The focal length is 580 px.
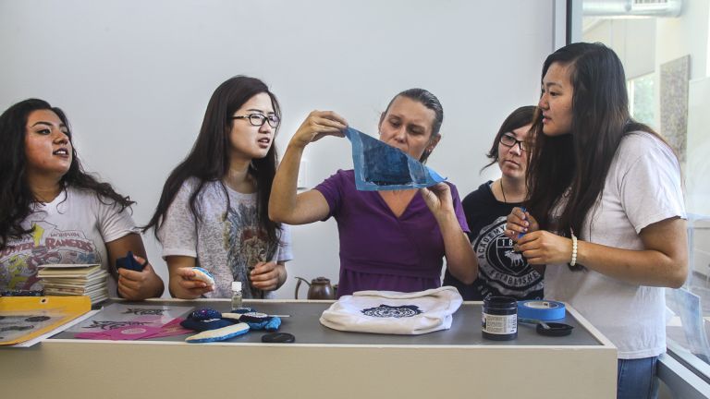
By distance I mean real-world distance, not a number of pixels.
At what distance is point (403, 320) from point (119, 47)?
8.63ft

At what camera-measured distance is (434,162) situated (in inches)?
125

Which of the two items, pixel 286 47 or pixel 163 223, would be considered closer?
pixel 163 223

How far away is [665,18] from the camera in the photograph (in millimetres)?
2115

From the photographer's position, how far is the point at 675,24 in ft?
6.63

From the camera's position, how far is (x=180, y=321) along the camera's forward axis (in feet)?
4.44

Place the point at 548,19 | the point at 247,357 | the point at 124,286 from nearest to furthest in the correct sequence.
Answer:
1. the point at 247,357
2. the point at 124,286
3. the point at 548,19

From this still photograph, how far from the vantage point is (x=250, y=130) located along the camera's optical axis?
1878mm

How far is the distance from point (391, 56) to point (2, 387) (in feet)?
8.07

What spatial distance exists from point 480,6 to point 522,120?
133cm

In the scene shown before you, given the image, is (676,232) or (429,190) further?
(429,190)

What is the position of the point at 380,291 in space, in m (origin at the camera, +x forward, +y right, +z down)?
(1.54, 0.07, 0.25)

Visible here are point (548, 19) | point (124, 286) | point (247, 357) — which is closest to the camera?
point (247, 357)

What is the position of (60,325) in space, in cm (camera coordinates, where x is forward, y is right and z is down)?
(132, -67, 29)

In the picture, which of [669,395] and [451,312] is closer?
[451,312]

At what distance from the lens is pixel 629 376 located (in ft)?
4.67

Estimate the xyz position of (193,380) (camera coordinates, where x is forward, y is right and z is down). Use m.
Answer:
(1.17, -0.33, 0.37)

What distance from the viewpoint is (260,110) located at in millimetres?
1907

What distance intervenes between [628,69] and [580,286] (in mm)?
1305

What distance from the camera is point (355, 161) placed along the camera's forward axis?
1524 mm

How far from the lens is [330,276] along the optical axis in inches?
128

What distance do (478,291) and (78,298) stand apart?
118 centimetres

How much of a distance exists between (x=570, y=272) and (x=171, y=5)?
2611 millimetres
